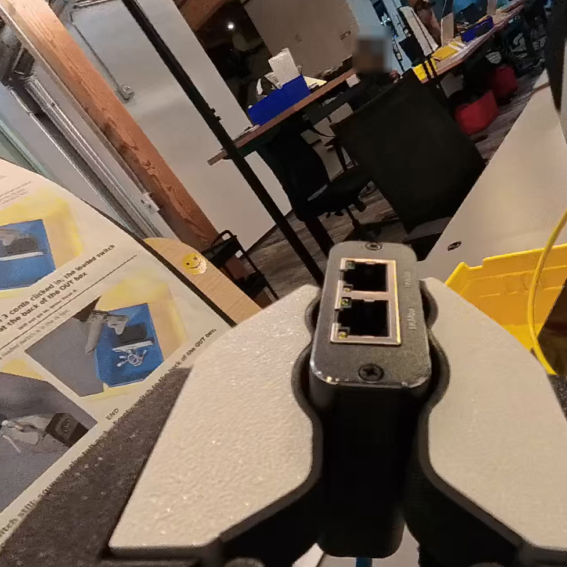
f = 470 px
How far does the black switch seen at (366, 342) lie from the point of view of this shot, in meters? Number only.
0.086
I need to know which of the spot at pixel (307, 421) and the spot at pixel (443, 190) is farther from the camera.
spot at pixel (443, 190)
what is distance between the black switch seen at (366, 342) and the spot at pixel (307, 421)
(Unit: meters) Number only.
0.018
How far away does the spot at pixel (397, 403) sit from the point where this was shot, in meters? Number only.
0.079
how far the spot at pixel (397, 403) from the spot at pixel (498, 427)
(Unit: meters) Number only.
0.018
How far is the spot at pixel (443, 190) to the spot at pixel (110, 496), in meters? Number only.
1.624
